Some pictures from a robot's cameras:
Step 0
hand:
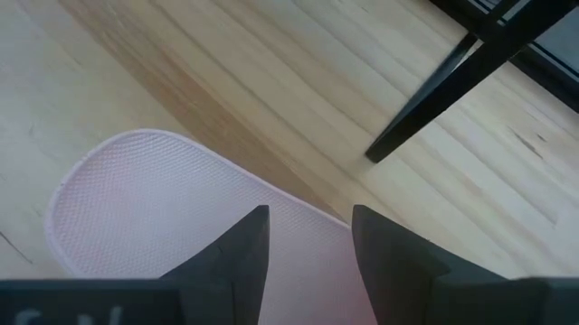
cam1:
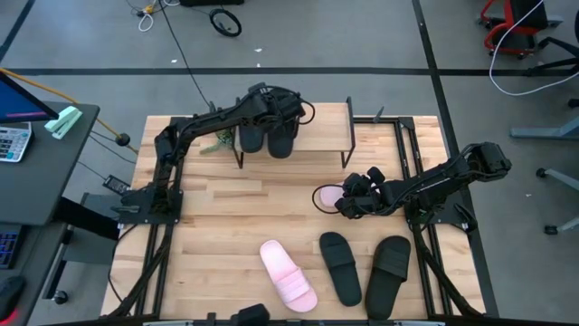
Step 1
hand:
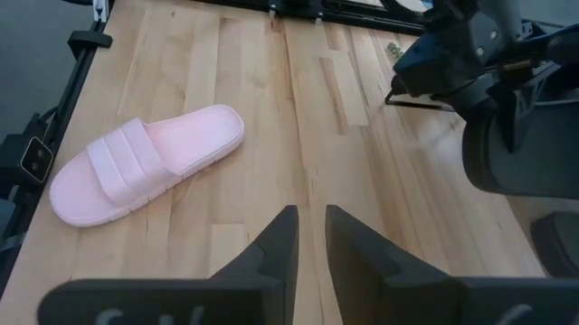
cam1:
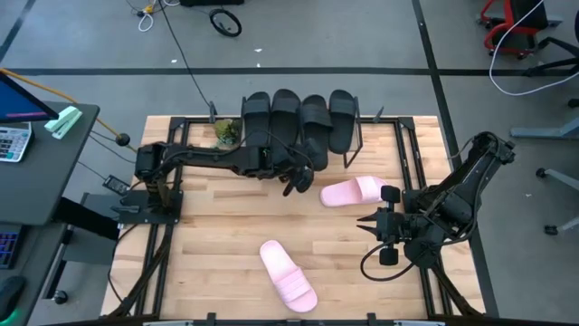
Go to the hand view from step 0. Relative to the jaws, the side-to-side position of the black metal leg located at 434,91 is 2.4 in right.
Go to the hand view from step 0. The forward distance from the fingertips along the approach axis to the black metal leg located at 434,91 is 1.9 in.
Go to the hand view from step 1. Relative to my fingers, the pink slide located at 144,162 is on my left.
